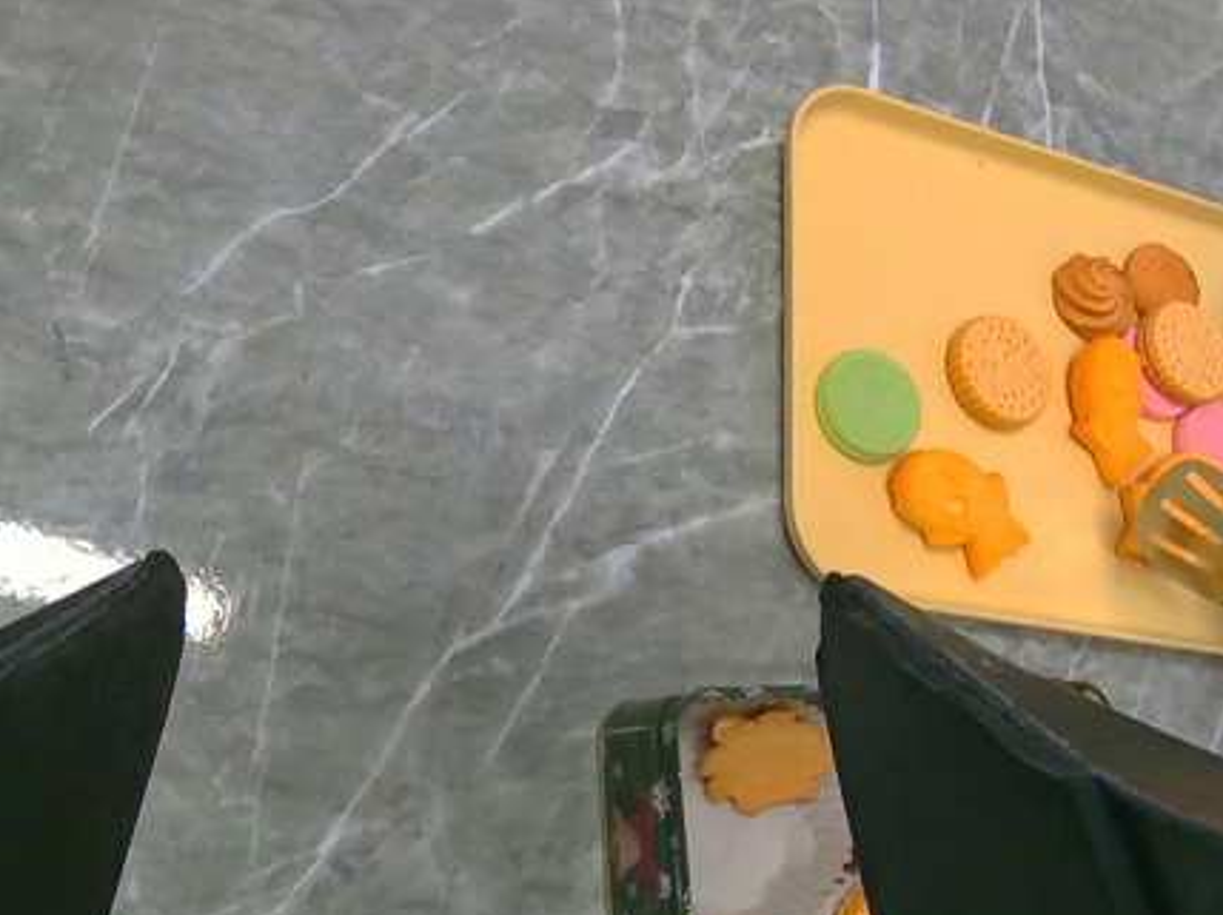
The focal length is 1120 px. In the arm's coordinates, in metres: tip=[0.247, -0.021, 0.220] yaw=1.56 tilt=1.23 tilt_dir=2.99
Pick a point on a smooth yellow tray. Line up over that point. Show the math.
Smooth yellow tray: at (888, 226)
Spot straight below the gripper: (269, 720)
Gap right in the picture ≈ 0.239 m
Gap up in the picture ≈ 0.217 m
Picture right, in the arm's axes = (cos(yaw), sin(yaw)) = (cos(1.56), sin(1.56)) = (0.011, 1.000)
Picture up, in the arm's axes = (-sin(yaw), cos(yaw)) = (-1.000, 0.011)
Move = gap right · picture right + gap up · picture up = 0.239 · (0.011, 1.000) + 0.217 · (-1.000, 0.011) = (-0.214, 0.241) m
New position = tip + move = (0.247, -0.021) + (-0.214, 0.241) = (0.033, 0.220) m
Distance to move = √((-0.214)² + 0.241²) = 0.322 m
Lined up before moving (within 0.02 m)? 0.322 ≥ 0.02, so no
